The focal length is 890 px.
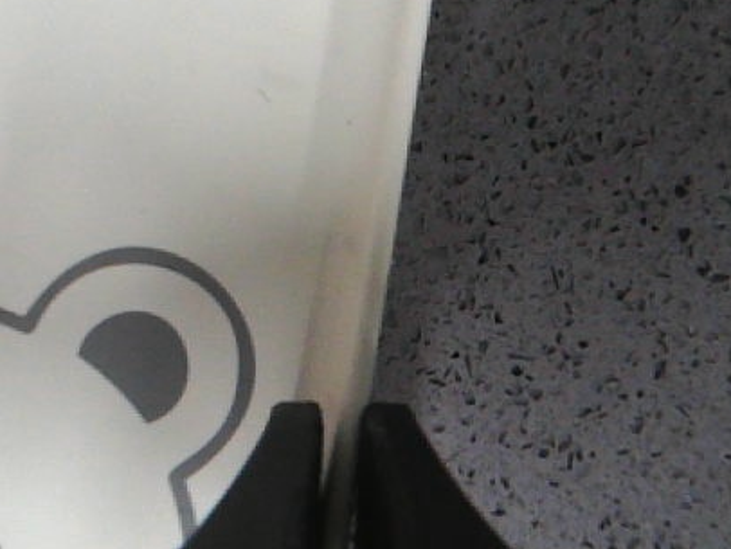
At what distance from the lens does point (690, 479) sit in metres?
0.171

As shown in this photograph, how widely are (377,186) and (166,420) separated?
5.5 centimetres

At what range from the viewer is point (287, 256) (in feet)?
0.516

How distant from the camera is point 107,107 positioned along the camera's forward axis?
0.155 m

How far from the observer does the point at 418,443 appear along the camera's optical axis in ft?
0.342

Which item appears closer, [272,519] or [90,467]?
[272,519]

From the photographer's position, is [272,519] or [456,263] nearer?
[272,519]

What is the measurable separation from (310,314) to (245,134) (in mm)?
34

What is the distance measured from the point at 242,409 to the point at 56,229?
0.149 feet

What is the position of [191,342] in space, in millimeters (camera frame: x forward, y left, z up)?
(157, 31, -12)

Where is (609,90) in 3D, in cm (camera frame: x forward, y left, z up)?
(17.2, -4.7, 3.5)

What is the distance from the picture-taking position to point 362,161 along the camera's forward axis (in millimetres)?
157

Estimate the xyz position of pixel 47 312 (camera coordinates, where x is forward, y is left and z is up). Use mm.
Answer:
(156, 56, -7)

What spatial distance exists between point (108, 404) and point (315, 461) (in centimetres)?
6.8

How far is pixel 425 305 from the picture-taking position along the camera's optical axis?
0.560ft

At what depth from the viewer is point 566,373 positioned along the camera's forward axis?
0.561 feet

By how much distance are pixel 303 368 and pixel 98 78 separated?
62 mm

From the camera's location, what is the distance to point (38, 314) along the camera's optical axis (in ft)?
0.511

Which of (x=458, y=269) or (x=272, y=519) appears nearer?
(x=272, y=519)

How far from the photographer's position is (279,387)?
0.502ft

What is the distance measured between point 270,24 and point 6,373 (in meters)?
0.076
